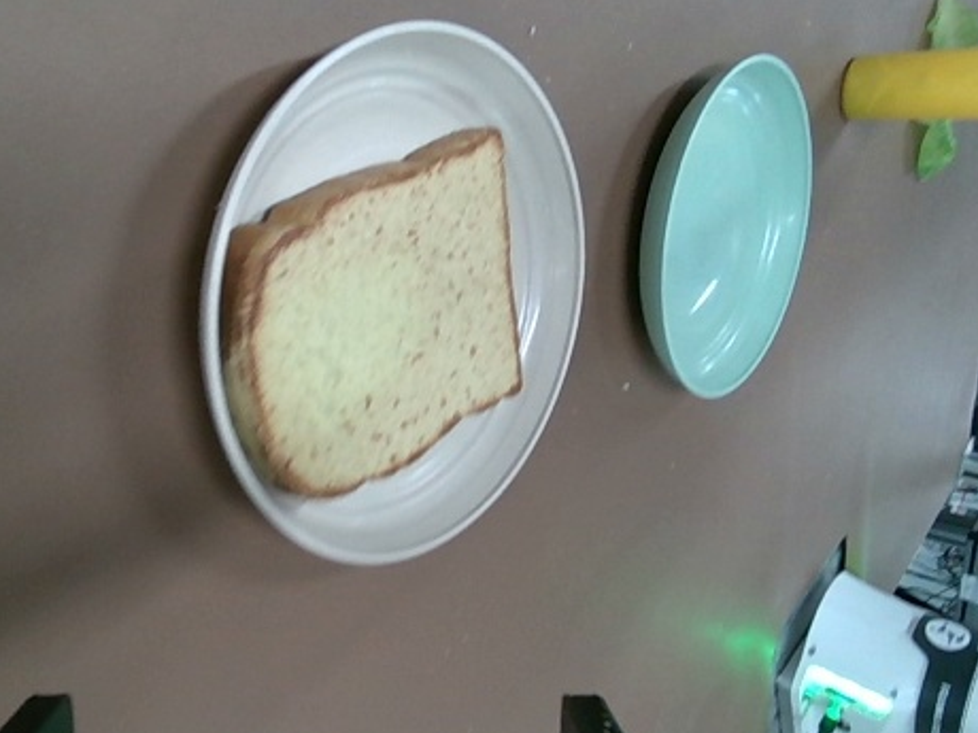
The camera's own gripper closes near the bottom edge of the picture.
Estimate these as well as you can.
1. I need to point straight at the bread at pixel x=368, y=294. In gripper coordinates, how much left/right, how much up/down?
9 millimeters to the right, 88 millimeters up
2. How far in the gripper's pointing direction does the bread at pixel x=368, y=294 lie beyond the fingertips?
144 millimeters
